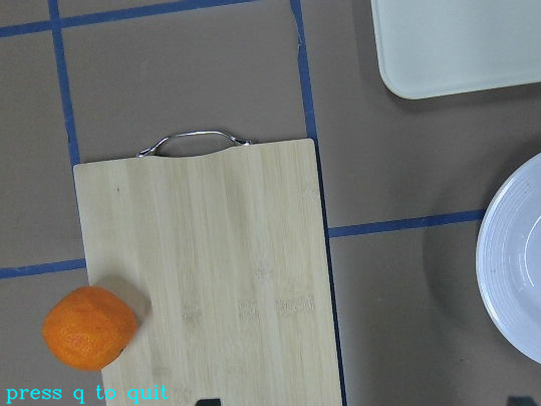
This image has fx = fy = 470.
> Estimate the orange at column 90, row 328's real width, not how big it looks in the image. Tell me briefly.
About 7.1 cm.
